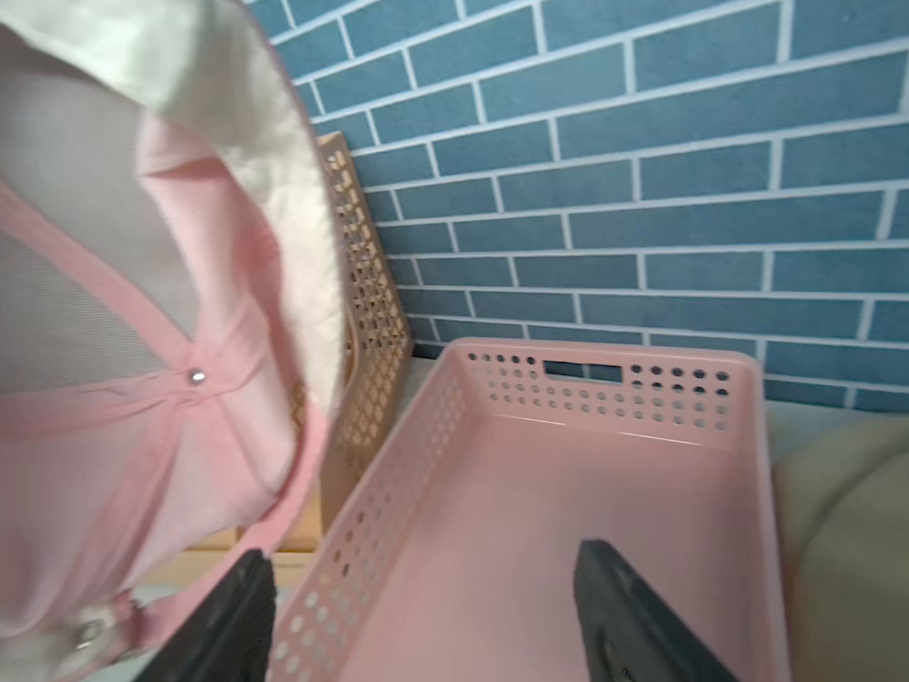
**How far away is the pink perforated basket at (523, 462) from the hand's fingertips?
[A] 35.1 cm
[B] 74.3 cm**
[A]

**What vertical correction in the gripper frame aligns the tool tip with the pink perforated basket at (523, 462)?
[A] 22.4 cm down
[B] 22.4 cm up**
[A]

